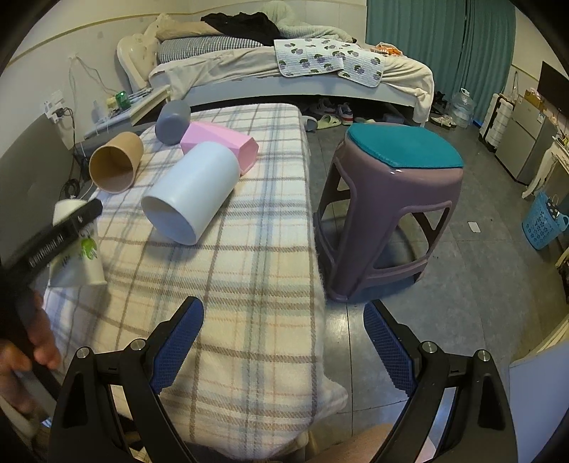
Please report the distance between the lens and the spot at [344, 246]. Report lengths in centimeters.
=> 56.2 centimeters
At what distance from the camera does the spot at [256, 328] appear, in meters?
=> 0.164 meters
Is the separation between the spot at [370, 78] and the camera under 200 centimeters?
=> yes
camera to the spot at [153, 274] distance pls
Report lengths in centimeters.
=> 19.6 centimeters
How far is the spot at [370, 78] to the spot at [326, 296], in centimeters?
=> 128.6 centimeters
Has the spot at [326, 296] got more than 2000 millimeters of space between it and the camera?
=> no
